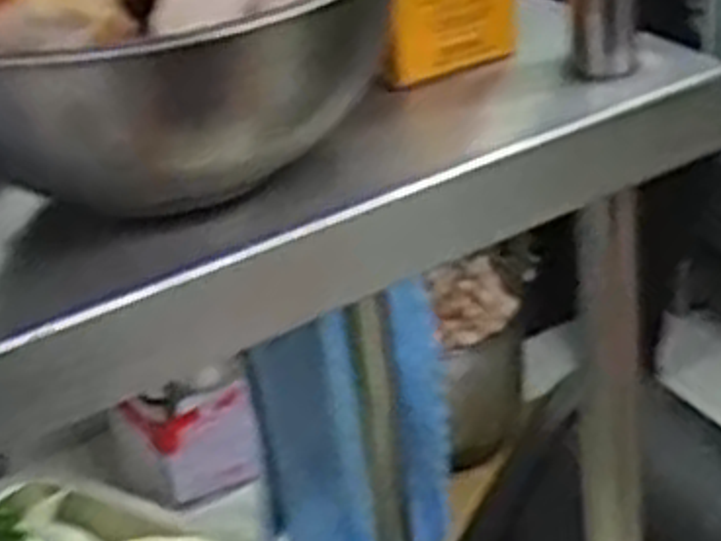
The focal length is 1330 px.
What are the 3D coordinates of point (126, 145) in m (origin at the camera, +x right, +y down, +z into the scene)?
(-0.066, -0.035, 0.378)

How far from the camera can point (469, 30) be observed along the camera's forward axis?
0.471m

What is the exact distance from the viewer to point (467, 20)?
469 mm

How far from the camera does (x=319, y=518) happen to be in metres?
0.820

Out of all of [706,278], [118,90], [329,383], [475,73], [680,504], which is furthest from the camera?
[706,278]

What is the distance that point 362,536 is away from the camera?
823mm

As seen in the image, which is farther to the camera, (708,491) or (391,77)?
(708,491)

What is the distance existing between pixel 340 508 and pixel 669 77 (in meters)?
0.429

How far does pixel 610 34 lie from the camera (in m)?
0.465

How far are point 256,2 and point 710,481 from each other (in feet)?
2.196

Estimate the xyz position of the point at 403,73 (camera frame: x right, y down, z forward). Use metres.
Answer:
(0.015, -0.069, 0.466)

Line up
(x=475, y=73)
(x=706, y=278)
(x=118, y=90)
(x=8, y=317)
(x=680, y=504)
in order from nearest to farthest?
(x=118, y=90) → (x=8, y=317) → (x=475, y=73) → (x=680, y=504) → (x=706, y=278)

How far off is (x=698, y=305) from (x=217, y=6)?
2.409 metres

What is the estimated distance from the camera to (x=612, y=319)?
529 millimetres

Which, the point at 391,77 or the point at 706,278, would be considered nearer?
the point at 391,77

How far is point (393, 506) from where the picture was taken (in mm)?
772

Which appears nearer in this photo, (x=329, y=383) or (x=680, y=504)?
(x=329, y=383)

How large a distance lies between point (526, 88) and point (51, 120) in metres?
0.188

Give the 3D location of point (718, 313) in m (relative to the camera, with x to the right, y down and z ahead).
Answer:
(0.707, 0.085, 2.619)

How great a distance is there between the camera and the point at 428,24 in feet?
1.505

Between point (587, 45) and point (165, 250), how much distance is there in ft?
0.535

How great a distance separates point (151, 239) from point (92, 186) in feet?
0.153

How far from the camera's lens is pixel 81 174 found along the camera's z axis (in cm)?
38.6
